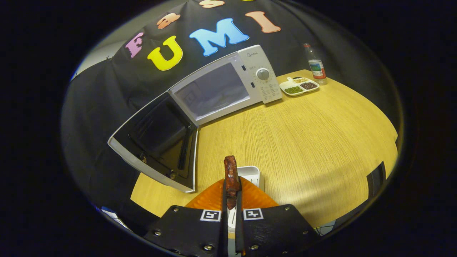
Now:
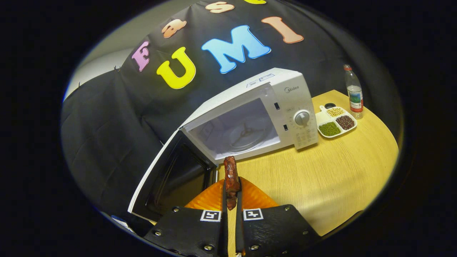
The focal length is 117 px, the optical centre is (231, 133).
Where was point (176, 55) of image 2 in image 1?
[166, 42]
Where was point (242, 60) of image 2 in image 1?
[224, 45]
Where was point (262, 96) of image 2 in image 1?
[232, 61]
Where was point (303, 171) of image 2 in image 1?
[271, 118]
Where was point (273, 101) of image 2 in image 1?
[241, 64]
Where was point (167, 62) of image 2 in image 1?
[158, 48]
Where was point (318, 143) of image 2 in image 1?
[283, 99]
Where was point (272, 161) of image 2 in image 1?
[244, 116]
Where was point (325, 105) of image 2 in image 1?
[293, 78]
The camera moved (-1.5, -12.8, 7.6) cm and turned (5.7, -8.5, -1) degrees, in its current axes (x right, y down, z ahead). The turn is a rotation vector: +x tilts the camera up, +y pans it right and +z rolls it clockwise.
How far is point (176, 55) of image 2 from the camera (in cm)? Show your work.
Same point in image 1: (166, 42)
Lens distortion: too large to triangulate
Depth: about 55.9 cm
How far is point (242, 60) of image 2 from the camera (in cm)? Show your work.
Same point in image 1: (224, 45)
Lens distortion: too large to triangulate
Depth: about 53.9 cm
